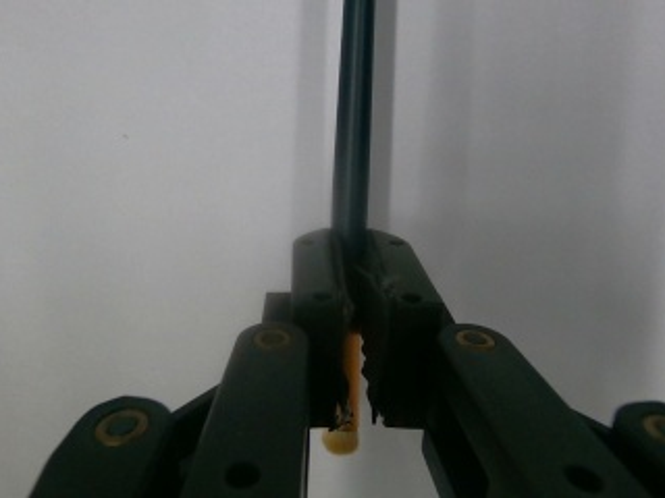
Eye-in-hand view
Question: Could you estimate how far the shaft seen at (354, 125) is from the camera in inches? Tell me briefly.
Answer: Measured from the camera, the shaft seen at (354, 125) is 3.8in away.

Question: Report the depth value at point (310, 67). [inches] Tell me briefly.
Answer: Measured from the camera, point (310, 67) is 4.8in away.

Question: What depth would a depth sensor at the camera report for point (456, 245) in inches? Tell me briefly.
Answer: Seen from the camera, point (456, 245) lies at a depth of 5.1in.

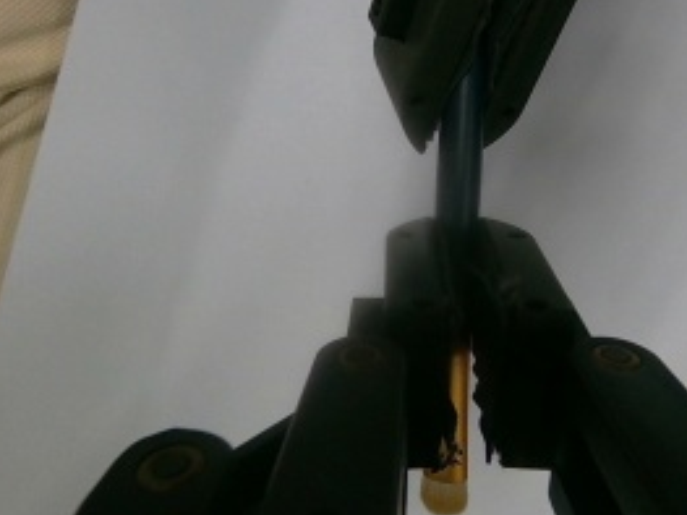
Question: Could you estimate how far point (118, 82) is from the camera in inches? Tell me briefly.
Answer: Measured from the camera, point (118, 82) is 8.7in away.

Question: Report the depth value at point (636, 369). [inches] Tell me briefly.
Answer: Measured from the camera, point (636, 369) is 2.6in away.

Question: What depth would a depth sensor at the camera report for point (168, 244) in inches? Tell me briefly.
Answer: Seen from the camera, point (168, 244) lies at a depth of 9.5in.

